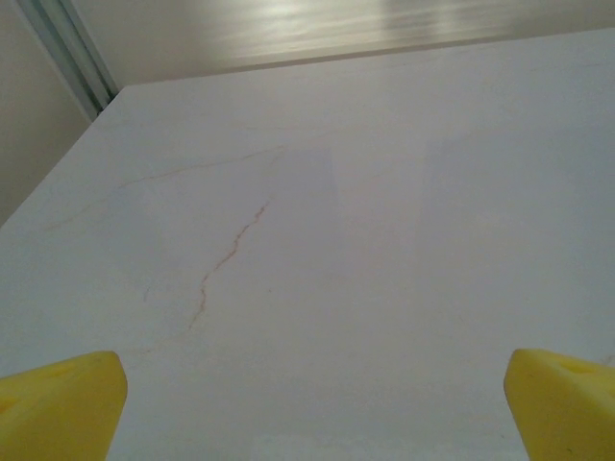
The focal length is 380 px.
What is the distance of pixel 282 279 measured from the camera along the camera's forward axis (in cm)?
21.1

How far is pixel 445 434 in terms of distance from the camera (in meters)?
0.146

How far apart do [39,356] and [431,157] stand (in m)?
0.266

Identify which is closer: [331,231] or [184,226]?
[331,231]

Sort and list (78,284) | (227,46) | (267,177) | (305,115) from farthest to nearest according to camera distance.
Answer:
(227,46), (305,115), (267,177), (78,284)

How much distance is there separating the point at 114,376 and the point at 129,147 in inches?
11.53

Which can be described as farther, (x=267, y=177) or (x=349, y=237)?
(x=267, y=177)

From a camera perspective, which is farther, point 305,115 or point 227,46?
point 227,46

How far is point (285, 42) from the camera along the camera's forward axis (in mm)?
411

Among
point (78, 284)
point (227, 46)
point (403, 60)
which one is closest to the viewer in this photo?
point (78, 284)

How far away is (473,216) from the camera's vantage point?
0.726ft

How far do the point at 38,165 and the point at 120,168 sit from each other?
0.445ft

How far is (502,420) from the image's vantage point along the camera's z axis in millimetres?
147

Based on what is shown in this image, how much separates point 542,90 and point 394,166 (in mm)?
149

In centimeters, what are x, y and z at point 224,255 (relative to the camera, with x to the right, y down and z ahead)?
(-5.1, 1.6, 23.0)

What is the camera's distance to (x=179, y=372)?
0.182 m

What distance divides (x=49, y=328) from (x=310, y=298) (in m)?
0.150

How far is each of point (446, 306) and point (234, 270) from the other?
11.7 cm

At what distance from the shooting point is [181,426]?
0.537 ft

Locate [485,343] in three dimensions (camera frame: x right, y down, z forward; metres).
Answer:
(0.080, 0.051, 0.169)

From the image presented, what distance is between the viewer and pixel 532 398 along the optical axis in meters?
0.079

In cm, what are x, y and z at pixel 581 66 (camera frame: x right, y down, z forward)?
(23.1, -13.8, 31.6)

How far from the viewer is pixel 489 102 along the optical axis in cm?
30.0
